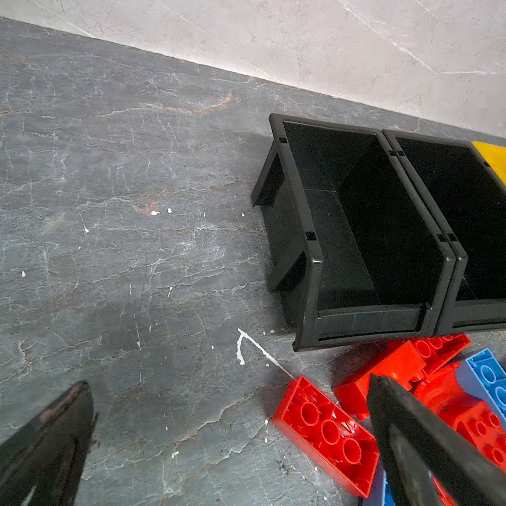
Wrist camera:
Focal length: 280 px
**Could a parallel gripper set to 2.1cm close around the red lego located at x=337, y=443? Write 1 for yes and 0 for no.**
0

**How far is the red lego located at x=337, y=443 from me, looking through this camera (centimetres)? Roughly is fine.**
19

